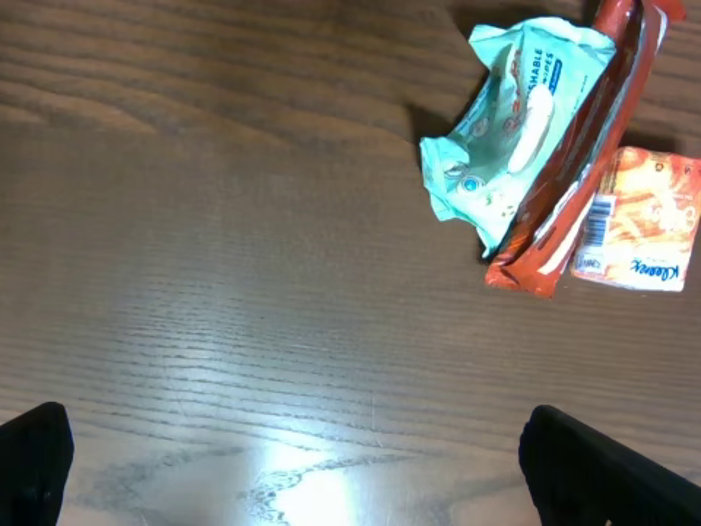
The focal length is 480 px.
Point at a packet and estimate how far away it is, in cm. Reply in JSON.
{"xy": [644, 214], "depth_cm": 25.0}
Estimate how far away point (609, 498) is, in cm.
7.0
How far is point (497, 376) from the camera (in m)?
0.291
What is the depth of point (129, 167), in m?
0.267
